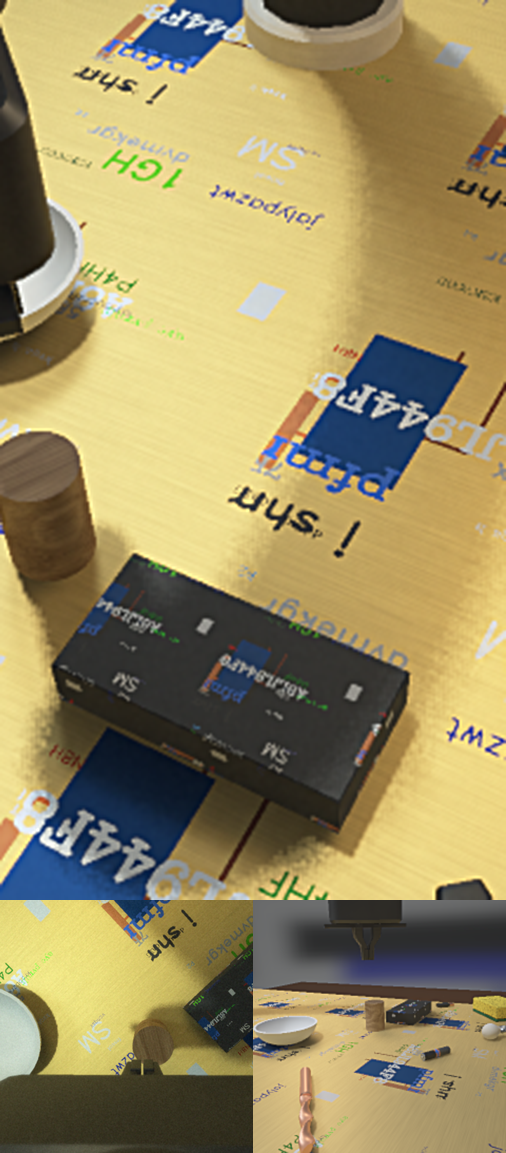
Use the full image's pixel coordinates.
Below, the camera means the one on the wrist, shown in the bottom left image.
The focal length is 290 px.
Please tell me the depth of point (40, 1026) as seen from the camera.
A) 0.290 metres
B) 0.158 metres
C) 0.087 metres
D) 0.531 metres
A
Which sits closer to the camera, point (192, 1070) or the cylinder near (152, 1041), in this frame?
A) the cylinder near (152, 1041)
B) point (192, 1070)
A
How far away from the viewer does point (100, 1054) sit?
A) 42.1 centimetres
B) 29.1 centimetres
B
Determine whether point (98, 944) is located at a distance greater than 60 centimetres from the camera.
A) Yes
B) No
B
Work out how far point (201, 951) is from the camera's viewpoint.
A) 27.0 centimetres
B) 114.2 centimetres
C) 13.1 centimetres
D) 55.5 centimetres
A
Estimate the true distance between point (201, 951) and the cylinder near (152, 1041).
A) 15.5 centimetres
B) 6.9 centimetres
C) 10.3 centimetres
C
